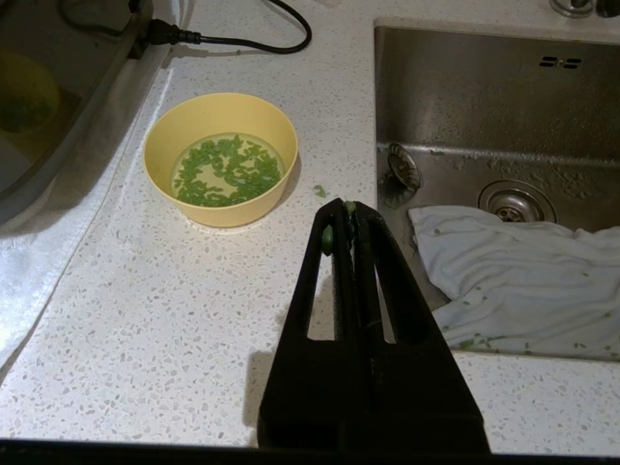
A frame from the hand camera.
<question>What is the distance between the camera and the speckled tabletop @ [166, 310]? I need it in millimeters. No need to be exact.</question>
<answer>312</answer>
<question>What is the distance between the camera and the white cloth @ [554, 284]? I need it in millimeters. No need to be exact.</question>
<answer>466</answer>
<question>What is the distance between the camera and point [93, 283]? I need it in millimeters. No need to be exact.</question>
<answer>327</answer>
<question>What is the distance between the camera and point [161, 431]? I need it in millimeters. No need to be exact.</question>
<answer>269</answer>
